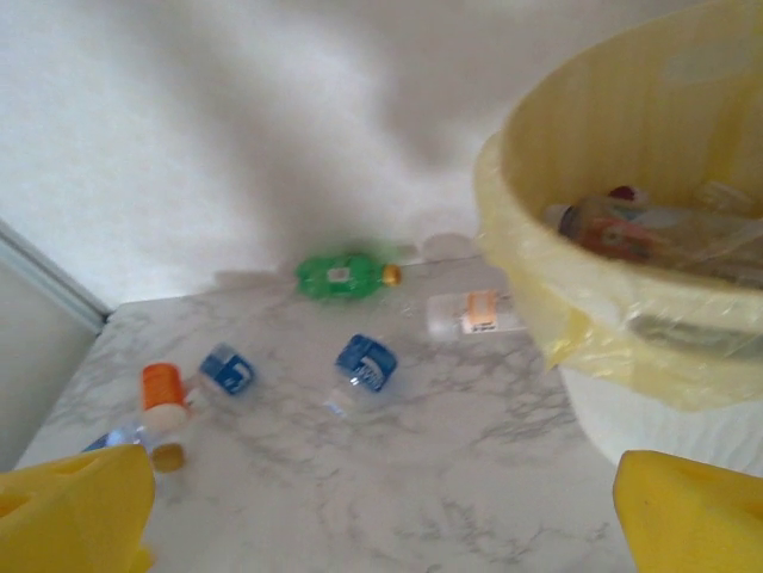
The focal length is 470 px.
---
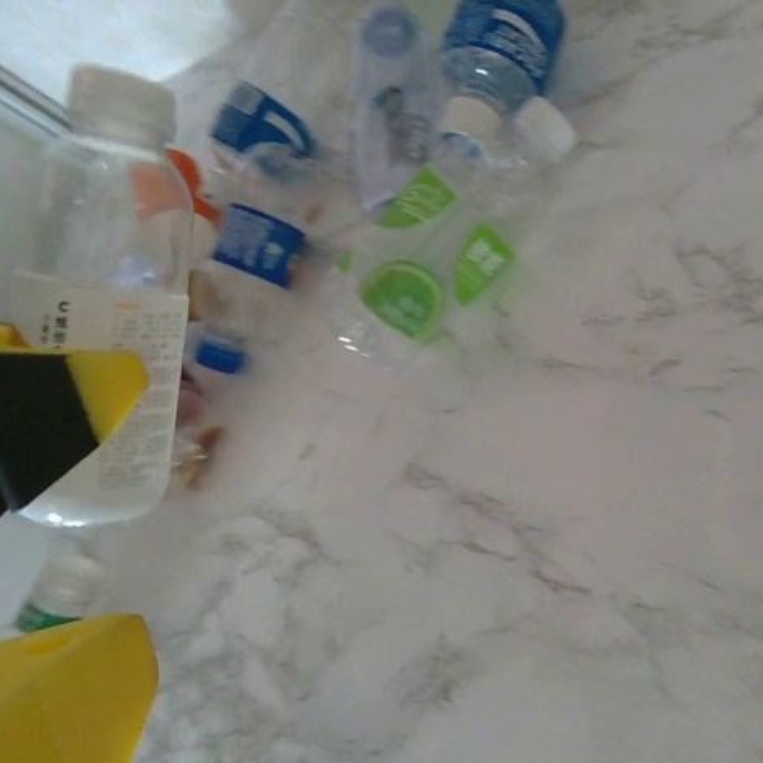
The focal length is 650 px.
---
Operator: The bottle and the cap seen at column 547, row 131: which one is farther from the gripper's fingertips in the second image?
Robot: The cap
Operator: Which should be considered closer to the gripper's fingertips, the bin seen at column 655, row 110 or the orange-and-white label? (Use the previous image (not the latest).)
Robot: The bin
